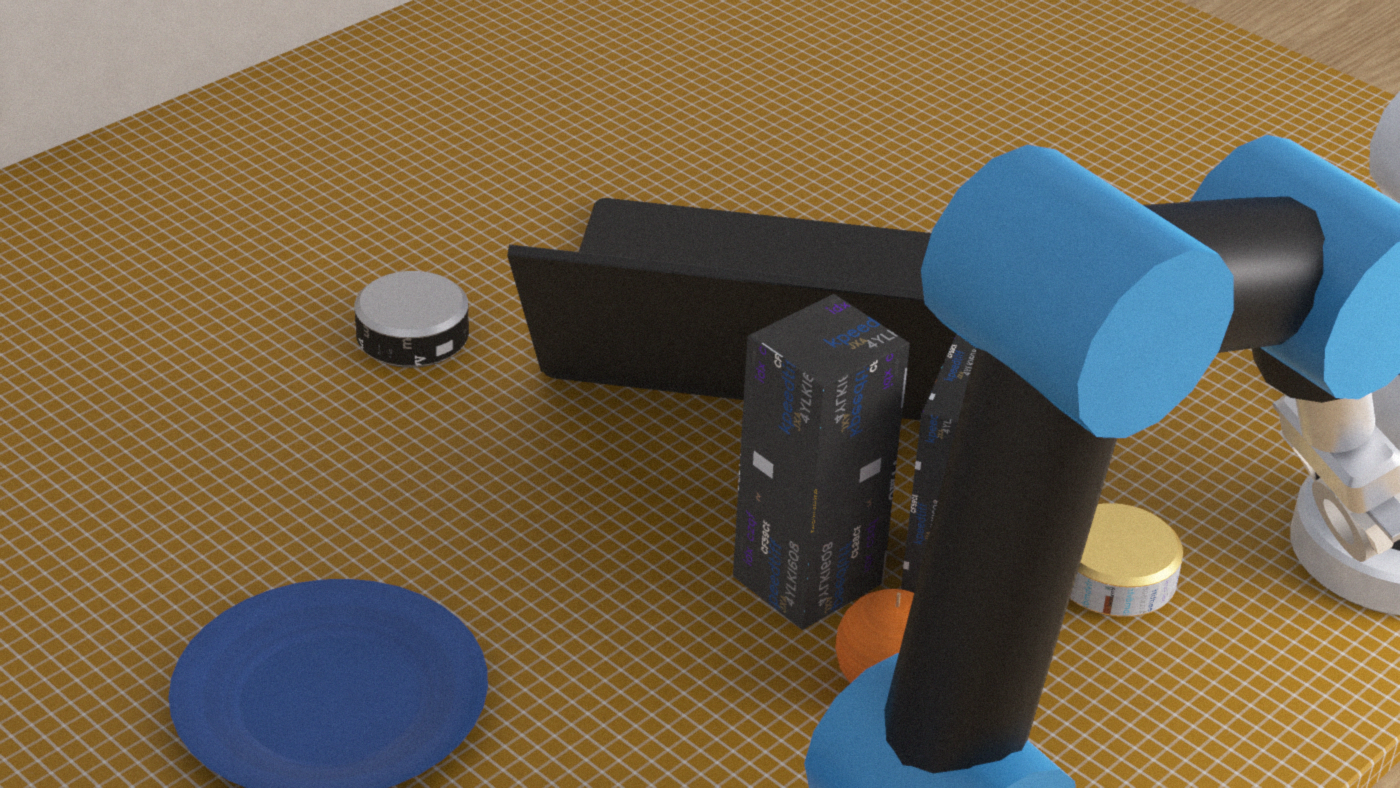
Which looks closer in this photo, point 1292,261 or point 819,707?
point 1292,261

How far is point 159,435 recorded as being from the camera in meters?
1.764

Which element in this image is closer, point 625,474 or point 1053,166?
point 1053,166

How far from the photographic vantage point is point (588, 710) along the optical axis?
1.559 metres

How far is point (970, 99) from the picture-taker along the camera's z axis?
219.0 centimetres

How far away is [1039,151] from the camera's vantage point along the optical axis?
1213 millimetres

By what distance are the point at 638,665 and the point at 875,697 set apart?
0.271 m

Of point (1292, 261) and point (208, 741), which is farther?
point (208, 741)

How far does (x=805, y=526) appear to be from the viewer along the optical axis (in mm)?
1576

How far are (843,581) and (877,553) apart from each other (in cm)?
3.2

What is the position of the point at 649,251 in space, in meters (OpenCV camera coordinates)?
(-0.040, -0.113, 1.955)

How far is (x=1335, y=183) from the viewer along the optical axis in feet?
4.292

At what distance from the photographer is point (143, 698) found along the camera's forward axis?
1.552 metres

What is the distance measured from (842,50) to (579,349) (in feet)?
1.950

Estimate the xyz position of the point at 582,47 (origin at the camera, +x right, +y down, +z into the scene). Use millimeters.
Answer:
(-107, -315, 2238)

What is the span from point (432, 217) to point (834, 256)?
329mm

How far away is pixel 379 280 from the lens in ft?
6.130
